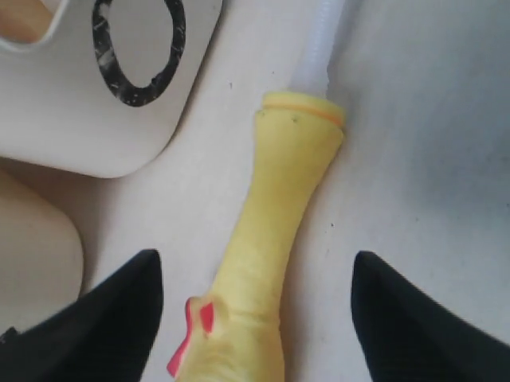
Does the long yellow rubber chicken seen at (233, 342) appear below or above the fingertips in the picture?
Below.
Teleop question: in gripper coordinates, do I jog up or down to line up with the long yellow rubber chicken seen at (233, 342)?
Down.
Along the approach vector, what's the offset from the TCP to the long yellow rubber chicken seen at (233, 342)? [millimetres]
Approx. 18 millimetres.
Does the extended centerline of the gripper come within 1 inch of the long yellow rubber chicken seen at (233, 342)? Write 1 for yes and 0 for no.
0
